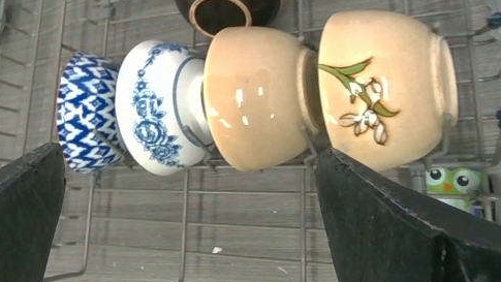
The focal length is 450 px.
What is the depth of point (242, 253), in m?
0.412
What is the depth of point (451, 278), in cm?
7.1
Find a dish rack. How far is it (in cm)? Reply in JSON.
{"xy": [189, 262], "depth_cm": 43.2}
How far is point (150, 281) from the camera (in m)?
0.444
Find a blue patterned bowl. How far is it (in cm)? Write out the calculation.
Pixel: (89, 138)
Opposite edges: (83, 52), (92, 171)
Span in the image = √((92 - 83)² + (171 - 52)²) = 119 px
True span ≈ 10.7 cm
Depth = focal length × true span / span in the image = 450 × 10.7 / 119 = 40.5 cm
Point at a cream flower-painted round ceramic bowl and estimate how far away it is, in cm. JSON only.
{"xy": [387, 72], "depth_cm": 26.2}
